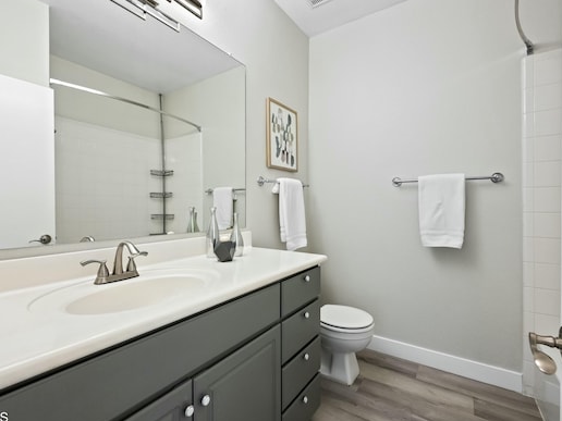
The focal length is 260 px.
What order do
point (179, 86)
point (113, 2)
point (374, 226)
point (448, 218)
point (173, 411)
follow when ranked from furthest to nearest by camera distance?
point (374, 226) > point (448, 218) > point (179, 86) > point (113, 2) > point (173, 411)

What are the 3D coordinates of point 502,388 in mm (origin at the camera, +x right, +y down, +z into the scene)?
(1297, 1044, 1569)

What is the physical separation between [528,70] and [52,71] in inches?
89.2

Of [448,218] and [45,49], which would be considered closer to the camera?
[45,49]

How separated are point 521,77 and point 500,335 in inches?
59.5

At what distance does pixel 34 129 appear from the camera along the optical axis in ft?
2.76

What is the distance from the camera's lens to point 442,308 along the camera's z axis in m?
1.74

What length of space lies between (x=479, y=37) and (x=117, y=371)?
92.5 inches

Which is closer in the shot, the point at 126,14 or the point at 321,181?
the point at 126,14

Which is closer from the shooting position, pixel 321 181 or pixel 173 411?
pixel 173 411

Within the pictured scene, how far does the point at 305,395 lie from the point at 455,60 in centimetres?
212

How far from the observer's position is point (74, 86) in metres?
0.93

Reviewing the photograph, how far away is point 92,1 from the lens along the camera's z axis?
3.17 feet

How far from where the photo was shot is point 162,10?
3.84 feet

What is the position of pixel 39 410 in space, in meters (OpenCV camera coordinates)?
(-0.40, 0.33, 0.44)

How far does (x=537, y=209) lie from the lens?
4.81 feet

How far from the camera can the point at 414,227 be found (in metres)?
1.82

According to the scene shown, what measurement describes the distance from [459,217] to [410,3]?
4.94ft

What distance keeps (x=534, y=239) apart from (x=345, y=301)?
122 cm

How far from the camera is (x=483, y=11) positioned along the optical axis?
1.60 metres

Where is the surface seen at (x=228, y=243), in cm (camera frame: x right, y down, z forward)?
(-25, 15, 124)

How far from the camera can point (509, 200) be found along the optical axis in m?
1.55

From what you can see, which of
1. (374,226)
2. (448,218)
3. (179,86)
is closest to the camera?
(179,86)
